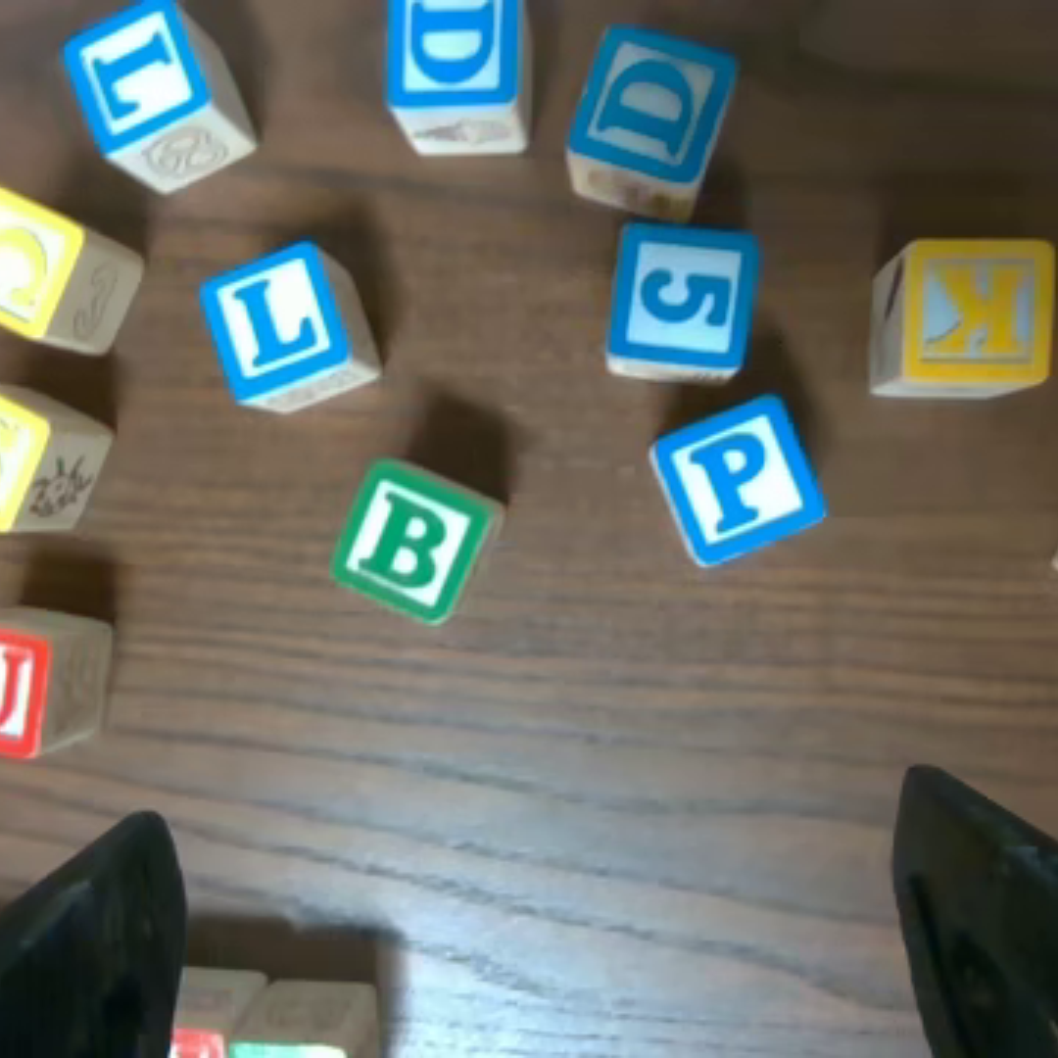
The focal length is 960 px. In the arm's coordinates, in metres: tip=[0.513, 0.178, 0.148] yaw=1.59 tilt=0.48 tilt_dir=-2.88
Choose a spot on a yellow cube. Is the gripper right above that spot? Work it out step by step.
Yellow cube: pixel (10, 456)
Going straight down, the gripper lands at: (583, 681)
Offset right in the picture ≈ -0.138 m
Offset up in the picture ≈ 0.055 m
Picture right, in the arm's axes = (cos(yaw), sin(yaw)) = (cos(1.59), sin(1.59)) = (-0.019, 1.000)
Picture up, in the arm's axes = (-sin(yaw), cos(yaw)) = (-1.000, -0.019)
Move = offset right · picture right + offset up · picture up = -0.138 · (-0.019, 1.000) + 0.055 · (-1.000, -0.019) = (-0.052, -0.139) m
Goal = tip + move = (0.513, 0.178) + (-0.052, -0.139) = (0.461, 0.039) m
Distance to move = √((-0.052)² + (-0.139)²) = 0.148 m
Lined up (within 0.02 m)? 0.148 ≥ 0.02, so no
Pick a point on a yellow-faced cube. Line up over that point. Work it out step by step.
Yellow-faced cube: pixel (965, 289)
Going straight down, the gripper lands at: (583, 681)
Offset right in the picture ≈ 0.083 m
Offset up in the picture ≈ 0.089 m
Picture right, in the arm's axes = (cos(yaw), sin(yaw)) = (cos(1.59), sin(1.59)) = (-0.019, 1.000)
Picture up, in the arm's axes = (-sin(yaw), cos(yaw)) = (-1.000, -0.019)
Move = offset right · picture right + offset up · picture up = 0.083 · (-0.019, 1.000) + 0.089 · (-1.000, -0.019) = (-0.091, 0.081) m
Goal = tip + move = (0.513, 0.178) + (-0.091, 0.081) = (0.422, 0.259) m
Distance to move = √((-0.091)² + 0.081²) = 0.122 m
Lined up before moving (within 0.02 m)? 0.122 ≥ 0.02, so no
